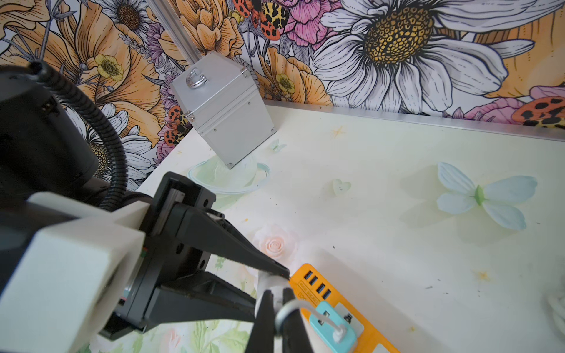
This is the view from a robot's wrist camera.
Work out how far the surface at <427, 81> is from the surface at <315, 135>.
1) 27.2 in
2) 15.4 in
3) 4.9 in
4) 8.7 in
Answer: 4)
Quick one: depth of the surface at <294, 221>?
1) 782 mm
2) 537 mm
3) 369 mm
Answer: 3)
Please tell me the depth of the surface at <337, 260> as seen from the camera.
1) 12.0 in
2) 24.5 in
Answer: 1)
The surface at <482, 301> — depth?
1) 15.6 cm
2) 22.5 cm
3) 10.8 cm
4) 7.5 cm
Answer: 2)
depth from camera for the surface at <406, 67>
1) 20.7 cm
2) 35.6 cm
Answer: 2)
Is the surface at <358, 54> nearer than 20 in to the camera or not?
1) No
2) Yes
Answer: 2)
